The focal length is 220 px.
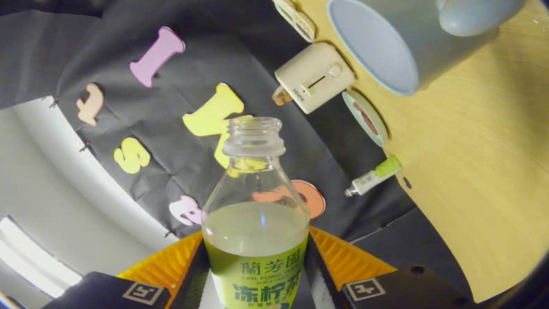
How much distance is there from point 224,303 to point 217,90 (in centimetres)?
78.8

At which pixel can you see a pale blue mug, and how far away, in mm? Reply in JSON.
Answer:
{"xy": [410, 22], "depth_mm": 60}

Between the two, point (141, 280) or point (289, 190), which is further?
point (289, 190)

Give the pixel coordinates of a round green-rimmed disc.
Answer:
(365, 118)

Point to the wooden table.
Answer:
(501,175)

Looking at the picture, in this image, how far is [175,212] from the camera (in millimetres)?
1019

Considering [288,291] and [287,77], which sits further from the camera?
[287,77]

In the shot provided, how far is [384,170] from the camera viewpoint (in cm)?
62.7

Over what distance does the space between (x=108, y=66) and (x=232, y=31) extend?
65.5cm

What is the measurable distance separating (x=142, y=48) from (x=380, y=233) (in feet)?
4.77

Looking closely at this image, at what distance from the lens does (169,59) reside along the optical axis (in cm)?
73.9

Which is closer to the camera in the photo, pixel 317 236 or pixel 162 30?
pixel 317 236

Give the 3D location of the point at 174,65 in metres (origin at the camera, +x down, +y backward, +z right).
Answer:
(-0.398, -0.749, -0.386)

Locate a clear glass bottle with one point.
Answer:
(256, 245)

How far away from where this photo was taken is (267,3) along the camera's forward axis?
23.39 inches

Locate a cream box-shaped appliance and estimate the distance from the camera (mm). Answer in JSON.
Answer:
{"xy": [313, 76], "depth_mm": 435}

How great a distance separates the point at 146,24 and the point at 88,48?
440mm

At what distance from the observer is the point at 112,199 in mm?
1021

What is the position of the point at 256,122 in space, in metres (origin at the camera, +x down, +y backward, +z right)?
(-0.018, -0.108, -0.009)

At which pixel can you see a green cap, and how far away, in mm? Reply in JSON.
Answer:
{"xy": [390, 165], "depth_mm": 620}

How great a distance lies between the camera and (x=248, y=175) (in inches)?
4.38

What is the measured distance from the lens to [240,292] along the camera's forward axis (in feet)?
0.36

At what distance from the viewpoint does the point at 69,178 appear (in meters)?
0.94
